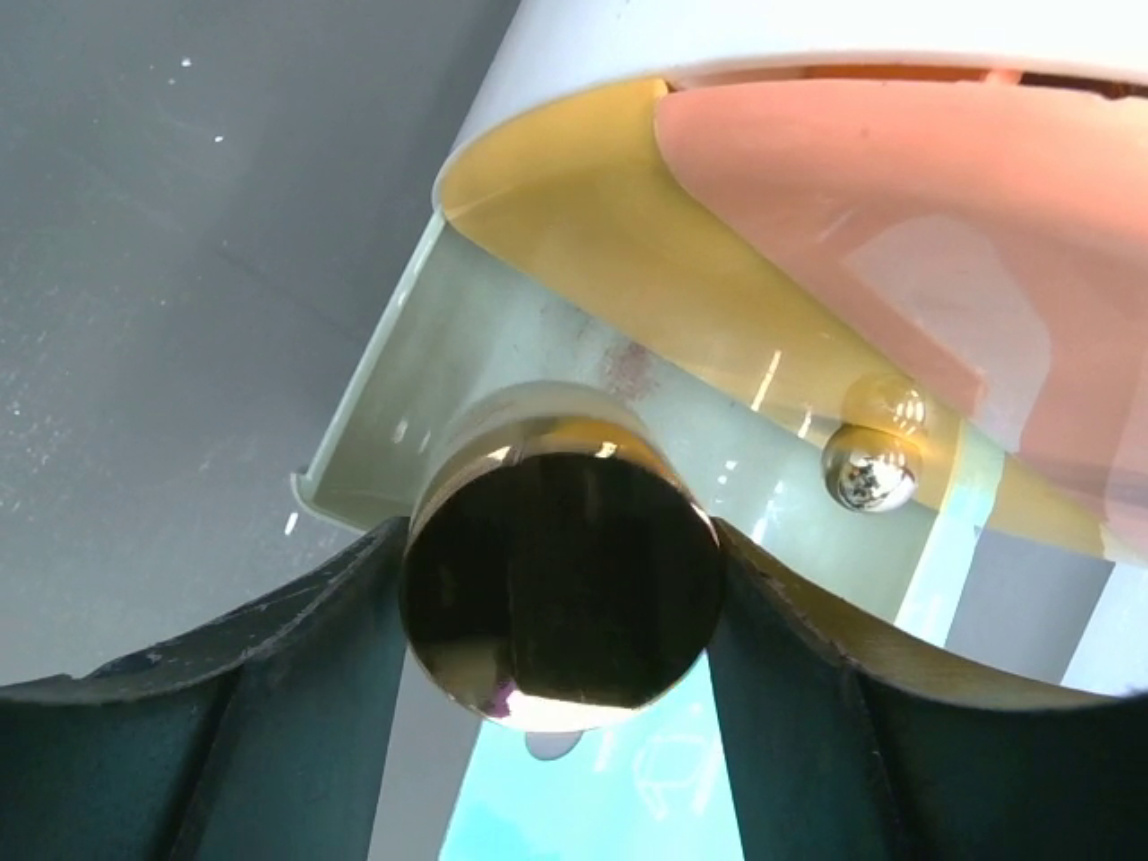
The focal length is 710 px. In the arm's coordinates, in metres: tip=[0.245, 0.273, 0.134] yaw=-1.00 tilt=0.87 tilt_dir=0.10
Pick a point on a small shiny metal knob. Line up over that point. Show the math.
Small shiny metal knob: pixel (870, 467)
Where the gripper would land: (556, 531)
Offset right in the picture: about 0.072 m
Offset up in the picture: about 0.012 m
Picture right, in the arm's axes = (cos(yaw), sin(yaw)) = (cos(-1.00), sin(-1.00)) = (0.540, -0.841)
Picture up, in the arm's axes = (-sin(yaw), cos(yaw)) = (0.841, 0.540)
Move = offset right * picture right + offset up * picture up = 0.072 * (0.540, -0.841) + 0.012 * (0.841, 0.540) = (0.049, -0.054) m
New position = tip + move = (0.245, 0.273) + (0.049, -0.054) = (0.294, 0.219) m
Length of the move = sqrt(0.049^2 + (-0.054)^2) = 0.073 m
Lined up before the move (within 0.02 m)? 0.073 >= 0.02, so no
